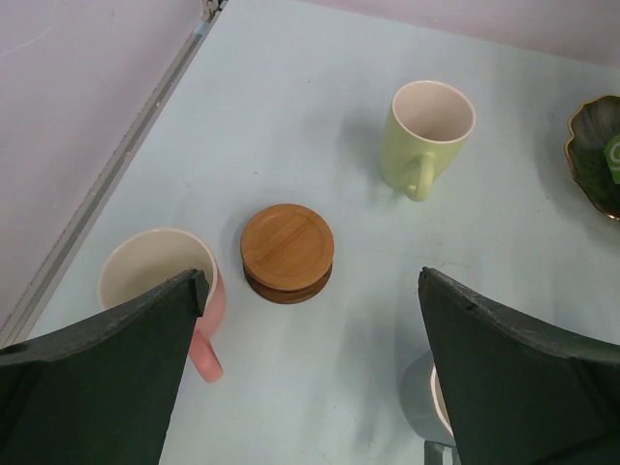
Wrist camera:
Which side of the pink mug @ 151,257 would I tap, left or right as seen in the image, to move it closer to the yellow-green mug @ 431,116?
left
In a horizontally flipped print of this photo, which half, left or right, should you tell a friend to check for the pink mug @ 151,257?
right
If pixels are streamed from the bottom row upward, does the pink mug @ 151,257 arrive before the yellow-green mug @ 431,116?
yes
